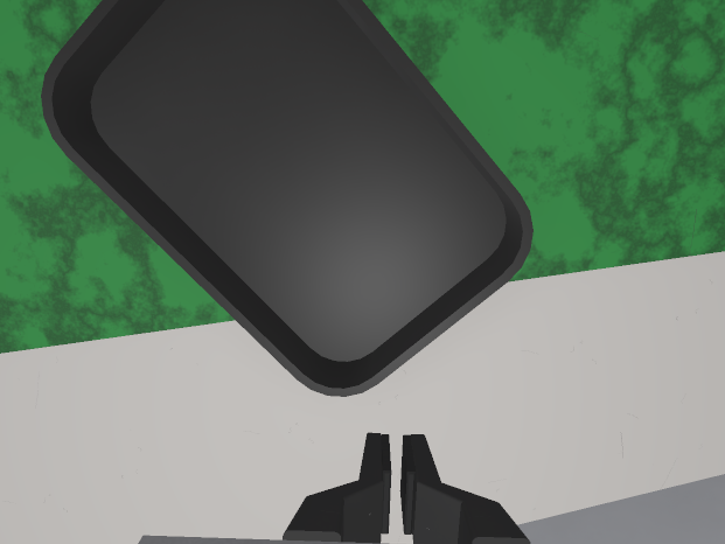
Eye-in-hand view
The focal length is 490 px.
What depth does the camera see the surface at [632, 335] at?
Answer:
0.287 m
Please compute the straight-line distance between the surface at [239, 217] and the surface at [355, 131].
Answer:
0.080 m
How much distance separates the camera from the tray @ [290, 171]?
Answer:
0.263 m
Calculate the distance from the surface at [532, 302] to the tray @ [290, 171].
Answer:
0.158 m
